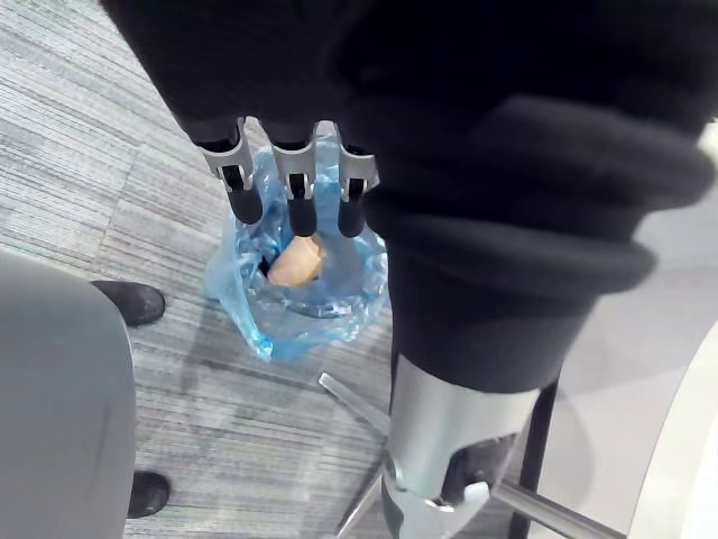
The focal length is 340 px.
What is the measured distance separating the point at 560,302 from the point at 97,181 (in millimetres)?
625

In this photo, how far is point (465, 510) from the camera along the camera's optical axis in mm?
98

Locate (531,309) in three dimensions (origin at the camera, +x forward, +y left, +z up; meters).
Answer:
(0.062, -0.030, -0.005)

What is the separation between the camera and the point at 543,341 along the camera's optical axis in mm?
67

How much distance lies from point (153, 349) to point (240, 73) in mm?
578

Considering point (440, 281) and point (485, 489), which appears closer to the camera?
point (440, 281)

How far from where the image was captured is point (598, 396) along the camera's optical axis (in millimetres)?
878

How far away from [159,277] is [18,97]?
0.296 meters

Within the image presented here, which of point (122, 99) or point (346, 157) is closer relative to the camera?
point (346, 157)

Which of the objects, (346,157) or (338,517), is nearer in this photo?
(346,157)

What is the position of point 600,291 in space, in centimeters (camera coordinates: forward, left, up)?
(6.1, -4.2, -0.2)

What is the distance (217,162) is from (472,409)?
12.3cm

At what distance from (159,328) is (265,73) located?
574mm

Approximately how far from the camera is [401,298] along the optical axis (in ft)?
0.248

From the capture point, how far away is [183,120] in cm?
8.6

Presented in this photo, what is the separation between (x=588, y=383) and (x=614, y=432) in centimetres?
12.9

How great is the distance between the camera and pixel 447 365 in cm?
7.4

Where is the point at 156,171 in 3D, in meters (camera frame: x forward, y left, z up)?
(0.529, 0.328, 0.169)

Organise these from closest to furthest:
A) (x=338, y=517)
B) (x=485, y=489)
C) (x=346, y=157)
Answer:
(x=485, y=489) → (x=346, y=157) → (x=338, y=517)

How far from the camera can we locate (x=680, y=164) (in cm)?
4.9

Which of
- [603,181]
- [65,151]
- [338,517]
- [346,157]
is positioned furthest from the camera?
[338,517]

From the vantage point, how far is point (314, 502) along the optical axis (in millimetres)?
659

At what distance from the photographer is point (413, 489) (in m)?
0.096
